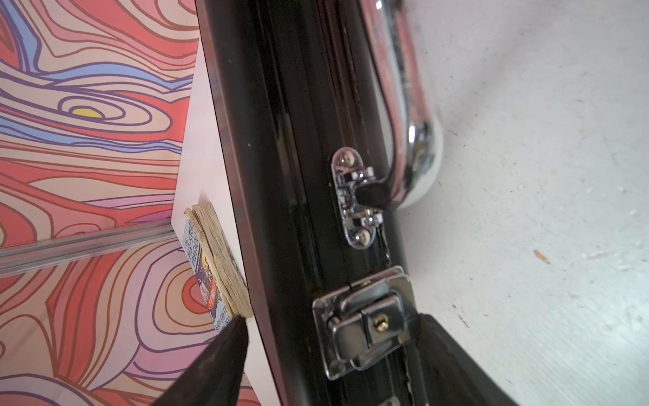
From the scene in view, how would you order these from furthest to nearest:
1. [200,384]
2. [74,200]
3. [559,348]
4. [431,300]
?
[74,200], [431,300], [559,348], [200,384]

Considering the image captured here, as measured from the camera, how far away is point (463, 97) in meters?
0.157

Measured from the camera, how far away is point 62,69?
0.335 metres

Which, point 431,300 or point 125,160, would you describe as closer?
point 431,300

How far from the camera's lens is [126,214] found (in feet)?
1.762

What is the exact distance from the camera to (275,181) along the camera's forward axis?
80 mm

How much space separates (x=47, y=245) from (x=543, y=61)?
74.0cm

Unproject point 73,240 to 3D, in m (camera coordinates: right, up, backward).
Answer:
(-0.504, -0.071, -0.479)

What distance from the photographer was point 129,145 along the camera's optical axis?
1.483 ft

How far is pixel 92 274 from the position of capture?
48.0 centimetres

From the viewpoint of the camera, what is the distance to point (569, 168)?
130 millimetres

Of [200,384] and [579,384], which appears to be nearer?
[200,384]

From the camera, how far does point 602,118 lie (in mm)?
120

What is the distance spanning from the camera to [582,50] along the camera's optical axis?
0.396ft

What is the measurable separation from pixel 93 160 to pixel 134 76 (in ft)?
0.547

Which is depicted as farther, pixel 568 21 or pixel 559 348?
pixel 559 348

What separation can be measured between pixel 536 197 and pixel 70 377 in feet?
2.037

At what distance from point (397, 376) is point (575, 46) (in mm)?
178

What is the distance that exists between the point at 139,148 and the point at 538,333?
2.029ft

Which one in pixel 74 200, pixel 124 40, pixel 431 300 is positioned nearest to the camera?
pixel 431 300

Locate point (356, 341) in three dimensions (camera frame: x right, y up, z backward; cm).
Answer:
(1.1, -4.4, -8.0)

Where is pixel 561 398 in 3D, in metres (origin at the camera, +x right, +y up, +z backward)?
(0.148, -0.114, -0.147)

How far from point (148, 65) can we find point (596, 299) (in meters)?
0.579
